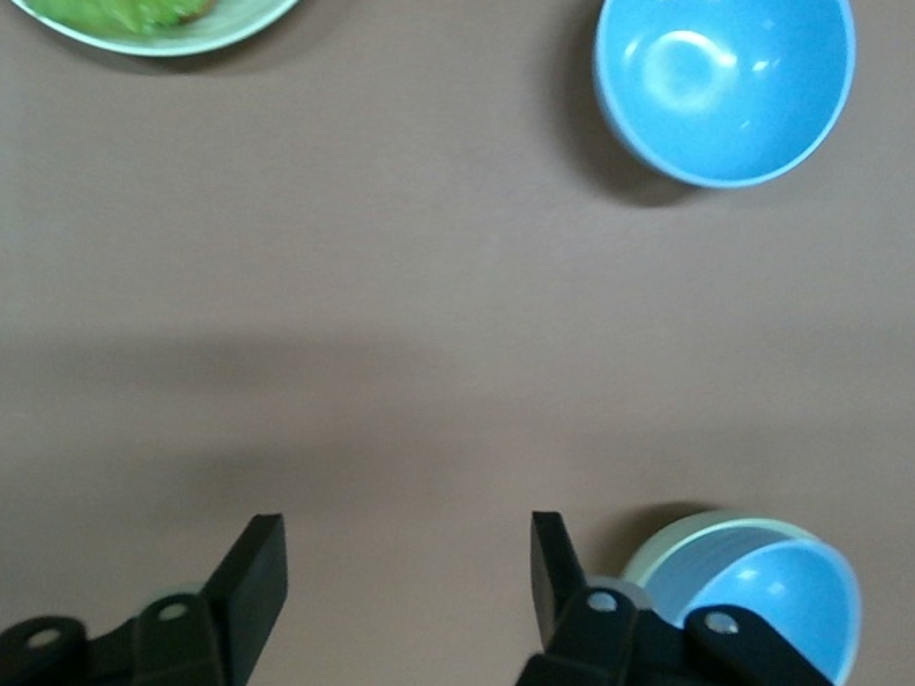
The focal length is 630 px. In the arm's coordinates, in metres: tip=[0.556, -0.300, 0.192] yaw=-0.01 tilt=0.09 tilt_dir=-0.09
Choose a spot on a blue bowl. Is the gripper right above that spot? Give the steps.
Blue bowl: pixel (724, 67)
Where the gripper would land: (398, 379)
Offset right in the picture ≈ 0.187 m
Offset up in the picture ≈ 0.172 m
Picture right, in the arm's axes = (cos(yaw), sin(yaw)) = (cos(-0.01), sin(-0.01)) = (1.000, -0.010)
Picture up, in the arm's axes = (-sin(yaw), cos(yaw)) = (0.010, 1.000)
Move = offset right × picture right + offset up × picture up = 0.187 × (1.000, -0.010) + 0.172 × (0.010, 1.000) = (0.189, 0.170) m
Goal = tip + move = (0.556, -0.300) + (0.189, 0.170) = (0.745, -0.130) m
Distance to move = √(0.189² + 0.170²) = 0.254 m
Lined up (within 0.02 m)? 0.254 ≥ 0.02, so no
